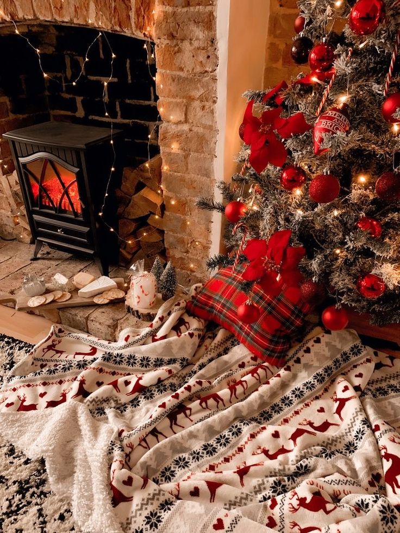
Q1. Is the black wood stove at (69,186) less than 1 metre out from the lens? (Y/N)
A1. N

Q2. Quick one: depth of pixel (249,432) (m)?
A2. approx. 1.66 metres

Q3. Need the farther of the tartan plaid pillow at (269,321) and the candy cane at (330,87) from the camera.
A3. the tartan plaid pillow

